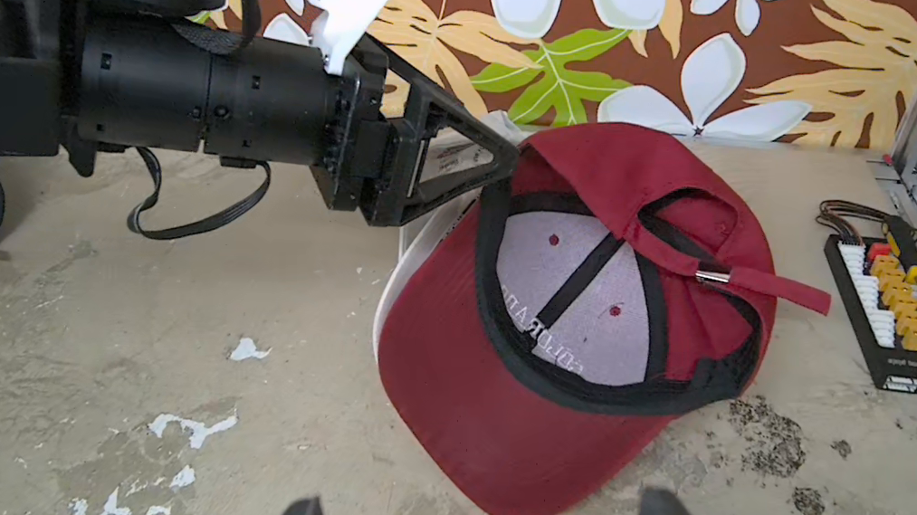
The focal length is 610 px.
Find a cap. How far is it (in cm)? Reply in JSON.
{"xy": [586, 315], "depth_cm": 46.2}
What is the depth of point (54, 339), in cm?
49.8
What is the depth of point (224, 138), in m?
0.276
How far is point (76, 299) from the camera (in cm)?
53.0
